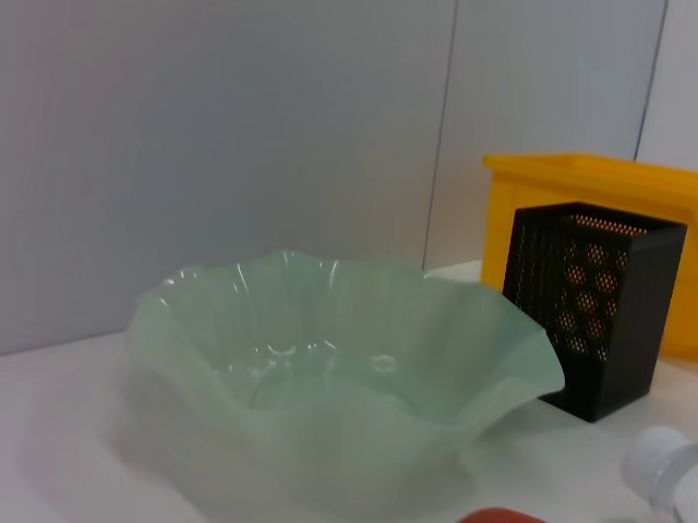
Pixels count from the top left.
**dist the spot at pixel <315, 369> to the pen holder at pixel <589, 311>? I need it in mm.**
164 millimetres.

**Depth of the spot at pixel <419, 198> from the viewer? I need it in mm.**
612 millimetres.

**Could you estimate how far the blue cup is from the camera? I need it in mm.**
No blue cup in view.

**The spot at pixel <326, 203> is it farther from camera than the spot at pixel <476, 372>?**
Yes.

